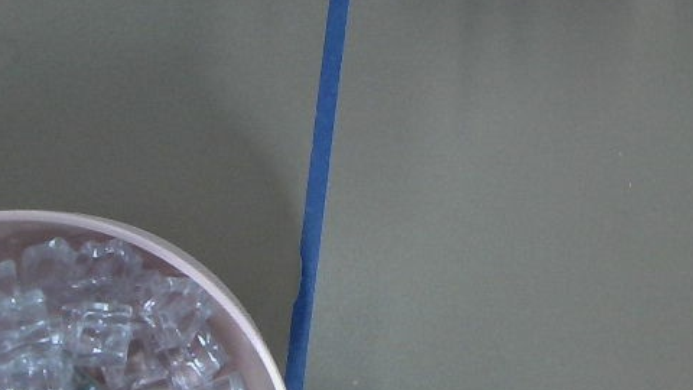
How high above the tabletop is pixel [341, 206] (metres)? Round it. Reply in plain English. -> Relative to the tabletop, the height of pixel [341, 206] is 0.00m.
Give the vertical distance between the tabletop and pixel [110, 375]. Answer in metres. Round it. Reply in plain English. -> Pixel [110, 375] is 0.04m above the tabletop.
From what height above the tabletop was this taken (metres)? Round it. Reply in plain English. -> The camera is 0.34m above the tabletop.
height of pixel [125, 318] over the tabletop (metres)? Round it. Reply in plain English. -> Measured up from the tabletop, pixel [125, 318] is at 0.04m.
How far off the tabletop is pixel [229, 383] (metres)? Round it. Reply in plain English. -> Pixel [229, 383] is 0.03m above the tabletop.
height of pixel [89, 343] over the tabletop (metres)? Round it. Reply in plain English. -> Relative to the tabletop, the height of pixel [89, 343] is 0.04m.
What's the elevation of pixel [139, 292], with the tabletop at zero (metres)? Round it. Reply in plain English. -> Relative to the tabletop, the height of pixel [139, 292] is 0.04m.
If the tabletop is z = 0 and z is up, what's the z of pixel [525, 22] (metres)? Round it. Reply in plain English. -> Relative to the tabletop, the height of pixel [525, 22] is 0.00m.
